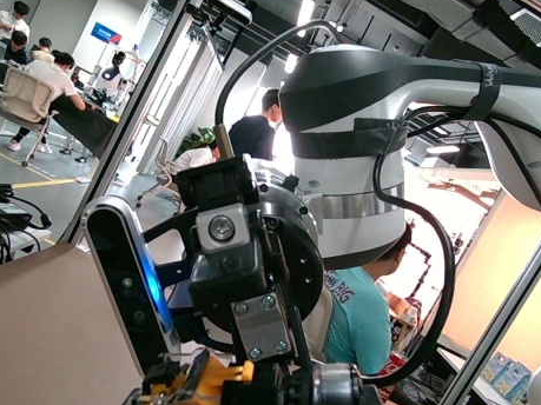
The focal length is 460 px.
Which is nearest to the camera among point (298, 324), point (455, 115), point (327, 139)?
point (298, 324)

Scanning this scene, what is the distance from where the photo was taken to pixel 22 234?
116.6 centimetres

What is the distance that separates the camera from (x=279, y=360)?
0.658 ft

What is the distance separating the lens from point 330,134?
0.365m

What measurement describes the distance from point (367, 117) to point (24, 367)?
639 millimetres

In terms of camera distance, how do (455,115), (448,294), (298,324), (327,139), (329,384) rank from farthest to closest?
(455,115), (327,139), (448,294), (298,324), (329,384)

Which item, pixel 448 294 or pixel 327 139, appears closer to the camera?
pixel 448 294

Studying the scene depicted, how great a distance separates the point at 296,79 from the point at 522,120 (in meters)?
0.214

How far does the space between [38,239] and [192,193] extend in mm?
1129

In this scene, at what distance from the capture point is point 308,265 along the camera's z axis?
24.8 cm

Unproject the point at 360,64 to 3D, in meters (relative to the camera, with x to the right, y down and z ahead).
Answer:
(0.070, -0.108, 0.363)

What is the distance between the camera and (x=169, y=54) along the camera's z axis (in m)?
1.188

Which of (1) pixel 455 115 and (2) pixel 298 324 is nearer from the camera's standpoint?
(2) pixel 298 324

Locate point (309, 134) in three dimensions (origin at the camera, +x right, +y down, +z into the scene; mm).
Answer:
(31, -54, 371)

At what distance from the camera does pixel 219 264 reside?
197 mm

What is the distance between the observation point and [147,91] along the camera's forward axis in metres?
1.197

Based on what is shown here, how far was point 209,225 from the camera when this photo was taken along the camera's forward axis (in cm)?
20.8

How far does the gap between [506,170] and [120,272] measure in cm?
39.4

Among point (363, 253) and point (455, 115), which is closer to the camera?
point (363, 253)

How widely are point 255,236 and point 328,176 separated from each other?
0.175m

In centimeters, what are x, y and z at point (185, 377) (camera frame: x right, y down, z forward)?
(-2.6, 5.3, 13.6)

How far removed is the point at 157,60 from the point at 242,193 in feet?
3.435

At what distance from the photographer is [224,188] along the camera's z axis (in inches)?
8.77
